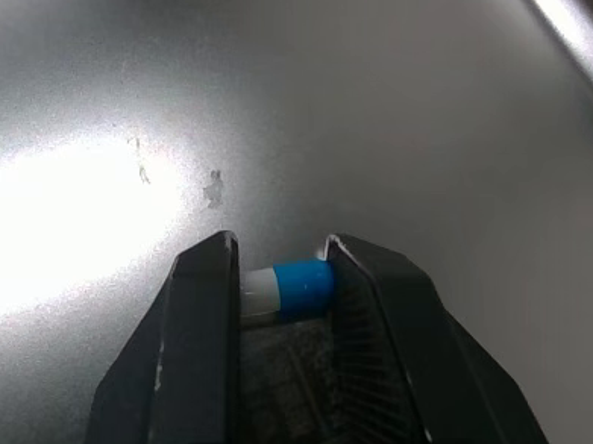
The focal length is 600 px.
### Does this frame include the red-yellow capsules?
No.

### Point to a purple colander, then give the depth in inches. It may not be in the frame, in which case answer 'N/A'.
N/A

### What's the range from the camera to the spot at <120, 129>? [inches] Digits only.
4.3

